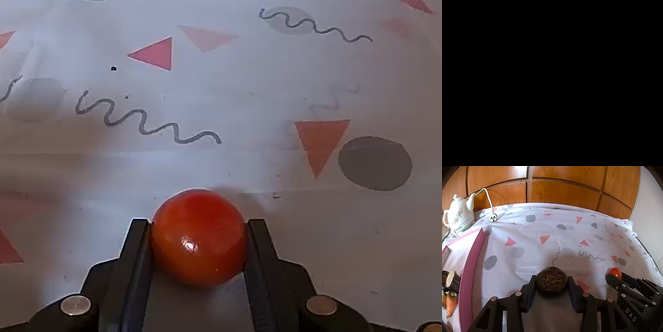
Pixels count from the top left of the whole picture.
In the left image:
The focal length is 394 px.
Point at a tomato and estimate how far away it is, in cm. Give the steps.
Pixel: (199, 237)
Opposite edges: (152, 239), (246, 239)
Size in pixels = 246 - 152 = 94 px
True size ≈ 2.8 cm
Depth = focal length * true size / size in pixels = 394 * 2.8 / 94 = 11.7 cm
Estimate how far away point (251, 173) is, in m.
0.144
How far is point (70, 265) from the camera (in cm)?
11.9
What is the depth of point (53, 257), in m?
0.121
